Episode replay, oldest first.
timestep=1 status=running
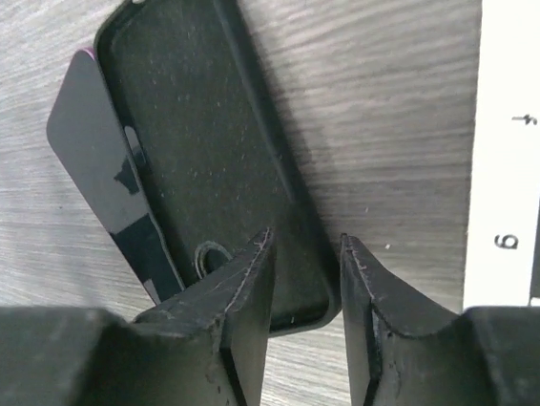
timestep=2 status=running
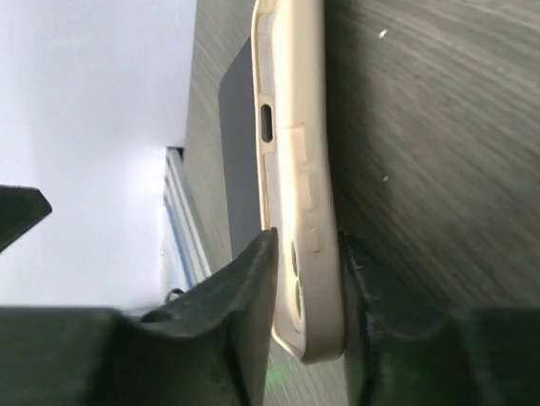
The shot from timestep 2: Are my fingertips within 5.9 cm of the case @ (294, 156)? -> Yes
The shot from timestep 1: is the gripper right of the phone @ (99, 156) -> Yes
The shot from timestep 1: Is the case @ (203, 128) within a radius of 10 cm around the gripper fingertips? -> Yes
